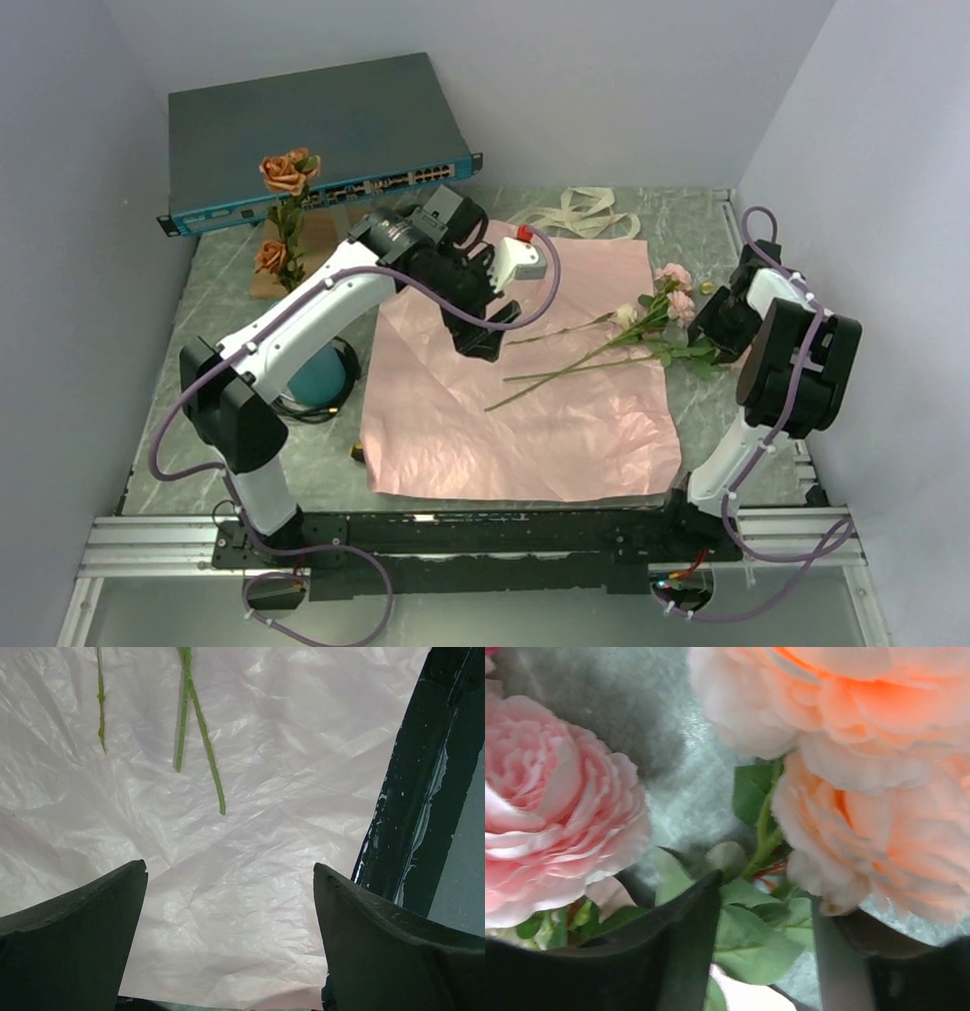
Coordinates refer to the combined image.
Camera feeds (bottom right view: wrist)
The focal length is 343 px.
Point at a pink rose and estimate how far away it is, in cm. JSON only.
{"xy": [524, 804], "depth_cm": 9.6}
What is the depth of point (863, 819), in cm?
8.2
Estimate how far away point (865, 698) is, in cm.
7.3
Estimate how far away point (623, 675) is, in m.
0.116
